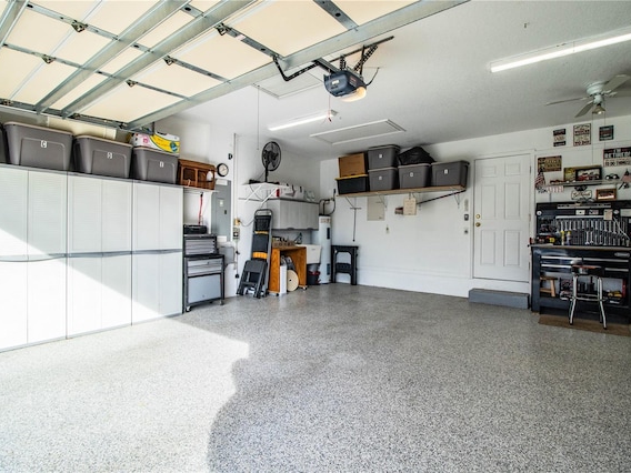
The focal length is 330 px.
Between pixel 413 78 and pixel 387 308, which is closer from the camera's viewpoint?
pixel 413 78

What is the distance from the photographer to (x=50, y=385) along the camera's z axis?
264 centimetres

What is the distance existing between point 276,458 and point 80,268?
10.9 feet

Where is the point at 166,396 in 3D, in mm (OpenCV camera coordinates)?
(-1121, 1205, 2464)

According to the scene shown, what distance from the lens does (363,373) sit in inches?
113

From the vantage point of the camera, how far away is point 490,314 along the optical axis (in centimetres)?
492

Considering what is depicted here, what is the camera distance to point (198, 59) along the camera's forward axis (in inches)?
99.6

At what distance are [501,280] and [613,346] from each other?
95.2 inches

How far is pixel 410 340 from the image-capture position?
375 cm

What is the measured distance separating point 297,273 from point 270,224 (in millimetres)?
1429

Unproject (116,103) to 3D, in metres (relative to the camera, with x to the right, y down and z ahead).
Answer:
(-2.06, -1.37, 3.38)

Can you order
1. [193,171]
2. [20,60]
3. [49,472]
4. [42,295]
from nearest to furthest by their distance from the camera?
[49,472], [20,60], [42,295], [193,171]

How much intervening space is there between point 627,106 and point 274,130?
5147 millimetres

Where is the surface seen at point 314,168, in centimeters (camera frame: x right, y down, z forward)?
(-1, -171, 818)

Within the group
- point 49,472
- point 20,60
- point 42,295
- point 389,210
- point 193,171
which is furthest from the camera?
point 389,210

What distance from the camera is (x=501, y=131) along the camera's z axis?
5.79 metres

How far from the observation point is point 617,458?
1826 millimetres

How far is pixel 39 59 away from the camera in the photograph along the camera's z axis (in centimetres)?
253

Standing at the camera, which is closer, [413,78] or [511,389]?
[511,389]

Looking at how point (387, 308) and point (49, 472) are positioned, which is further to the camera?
point (387, 308)

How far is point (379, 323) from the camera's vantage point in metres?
4.44

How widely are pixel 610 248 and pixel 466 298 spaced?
2288 millimetres

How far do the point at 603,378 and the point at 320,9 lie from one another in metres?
3.65
